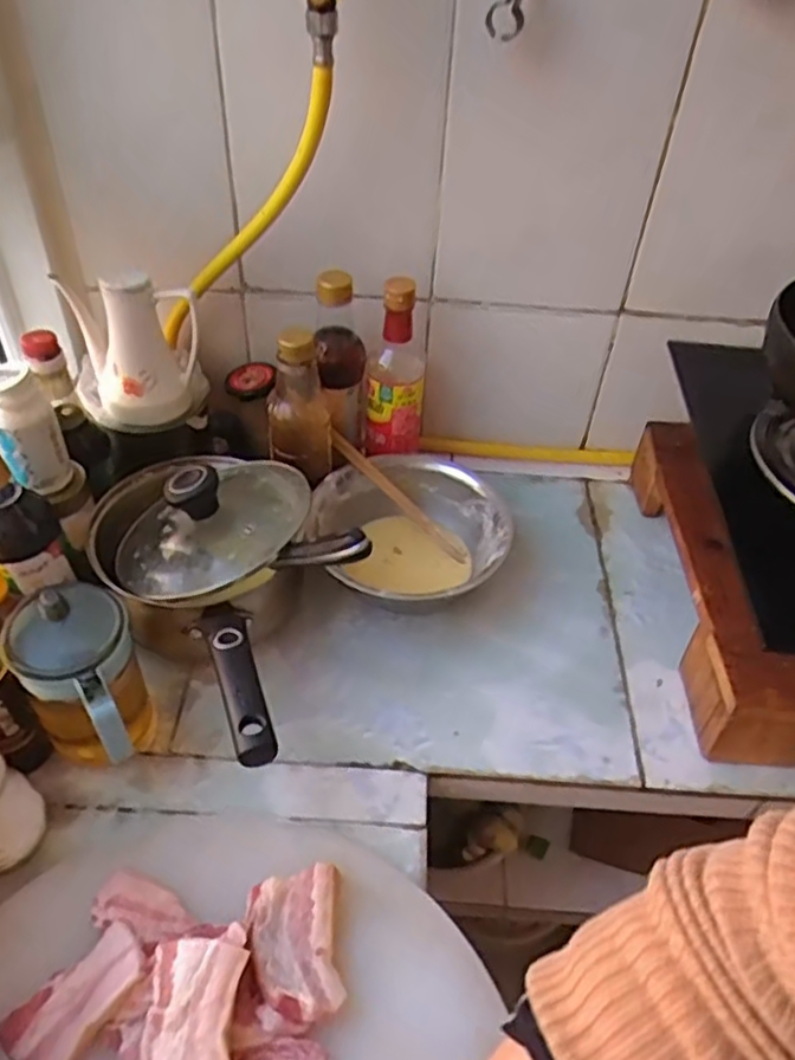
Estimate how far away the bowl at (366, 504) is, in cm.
82.3
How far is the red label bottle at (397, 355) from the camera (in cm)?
86.0
